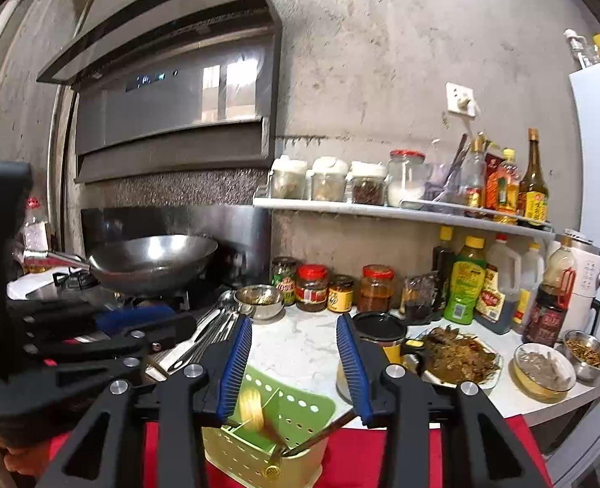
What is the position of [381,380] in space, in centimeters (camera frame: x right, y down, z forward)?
(2.7, 4.5, 7.4)

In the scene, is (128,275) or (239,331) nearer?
(239,331)

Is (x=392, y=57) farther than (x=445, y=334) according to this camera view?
Yes

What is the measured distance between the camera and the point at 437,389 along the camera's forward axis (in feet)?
0.223

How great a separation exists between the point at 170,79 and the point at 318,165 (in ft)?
1.816

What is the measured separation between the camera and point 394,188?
54.2 cm

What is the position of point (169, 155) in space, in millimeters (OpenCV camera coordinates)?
(-395, -277, 687)

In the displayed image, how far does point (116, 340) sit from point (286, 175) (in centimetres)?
51.6

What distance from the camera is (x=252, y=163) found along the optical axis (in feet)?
2.111

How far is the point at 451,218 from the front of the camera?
496 millimetres

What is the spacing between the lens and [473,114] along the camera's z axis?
0.528 m

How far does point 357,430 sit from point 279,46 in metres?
0.864

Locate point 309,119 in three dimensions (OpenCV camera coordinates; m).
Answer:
(0.027, -0.332, 0.629)

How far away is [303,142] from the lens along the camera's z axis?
64.6 centimetres

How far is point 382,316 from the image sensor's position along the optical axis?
1.229ft

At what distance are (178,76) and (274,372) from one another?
0.826m

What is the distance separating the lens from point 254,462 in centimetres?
16.4

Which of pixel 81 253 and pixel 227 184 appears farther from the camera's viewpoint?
pixel 81 253

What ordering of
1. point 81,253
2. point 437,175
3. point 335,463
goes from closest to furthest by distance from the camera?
point 335,463
point 437,175
point 81,253

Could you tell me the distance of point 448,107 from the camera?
54.4 cm

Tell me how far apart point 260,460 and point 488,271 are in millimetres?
682

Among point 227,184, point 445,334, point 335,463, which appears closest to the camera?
point 335,463

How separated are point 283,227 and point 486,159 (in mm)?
583
